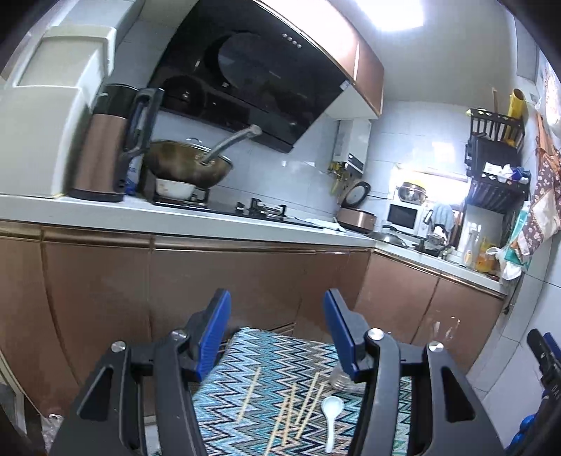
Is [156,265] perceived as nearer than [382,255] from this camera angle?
Yes

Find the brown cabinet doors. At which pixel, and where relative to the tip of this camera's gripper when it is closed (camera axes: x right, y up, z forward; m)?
(210, 281), offset (-0.169, -0.079, 0.388)

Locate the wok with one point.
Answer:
[188,163]

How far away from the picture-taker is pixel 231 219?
53.6 cm

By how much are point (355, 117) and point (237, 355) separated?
1.651m

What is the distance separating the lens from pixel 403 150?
1.569m

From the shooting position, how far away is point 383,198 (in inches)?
66.96

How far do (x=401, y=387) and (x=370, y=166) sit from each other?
5.914 feet

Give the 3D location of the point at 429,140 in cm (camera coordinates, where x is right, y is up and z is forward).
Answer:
(132.4, 83.6, 138.9)

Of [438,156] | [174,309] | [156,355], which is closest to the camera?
[156,355]

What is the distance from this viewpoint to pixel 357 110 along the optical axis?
1.248 m

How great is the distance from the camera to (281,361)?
51.9 cm

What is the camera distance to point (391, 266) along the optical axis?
1117mm

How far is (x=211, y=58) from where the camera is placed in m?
0.584

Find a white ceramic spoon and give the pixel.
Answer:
(331, 419)

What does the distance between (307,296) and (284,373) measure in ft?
1.319

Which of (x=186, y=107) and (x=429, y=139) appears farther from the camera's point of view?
(x=429, y=139)

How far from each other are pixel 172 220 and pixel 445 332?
4.388ft

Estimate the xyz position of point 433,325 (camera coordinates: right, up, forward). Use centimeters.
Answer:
(86.3, -49.5, 88.4)

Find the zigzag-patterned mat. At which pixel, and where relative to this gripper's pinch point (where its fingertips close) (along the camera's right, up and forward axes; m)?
(267, 354), offset (-0.030, -0.296, 0.405)

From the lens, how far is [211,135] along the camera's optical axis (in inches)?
37.71

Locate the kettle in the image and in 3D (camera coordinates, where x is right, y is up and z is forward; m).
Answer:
[105, 144], at (-0.355, 0.189, 0.306)
